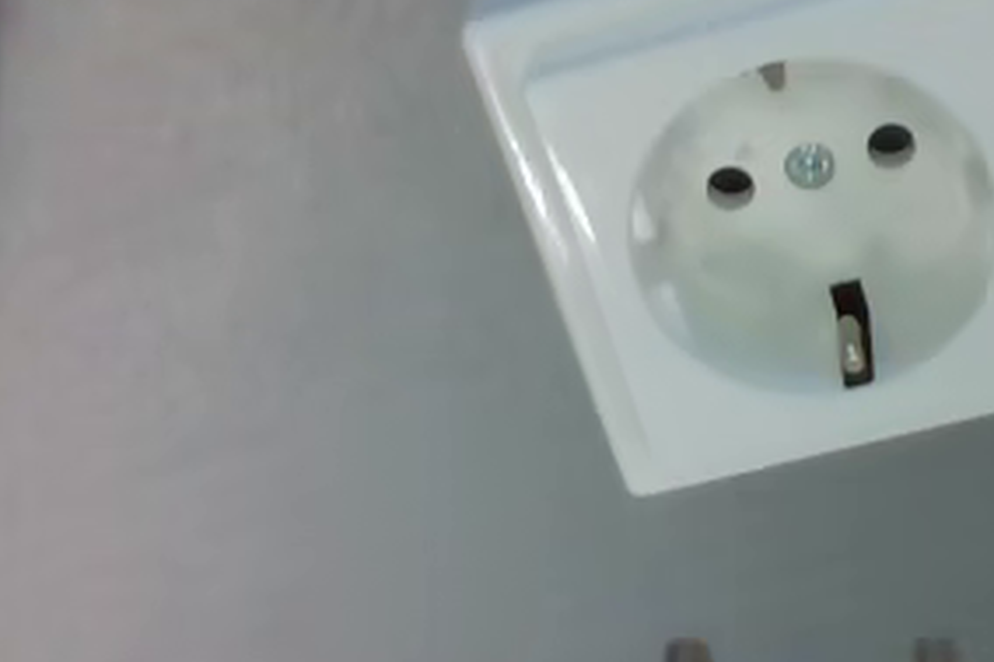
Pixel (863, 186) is 3.2 centimeters above the work surface.
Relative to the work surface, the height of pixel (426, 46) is 0.0 centimeters.
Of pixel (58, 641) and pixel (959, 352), pixel (959, 352) is higher.
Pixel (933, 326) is 4.6 centimeters above the work surface.
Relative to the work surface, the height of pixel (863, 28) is 4.9 centimeters.
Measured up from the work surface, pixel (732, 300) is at 3.8 centimeters.
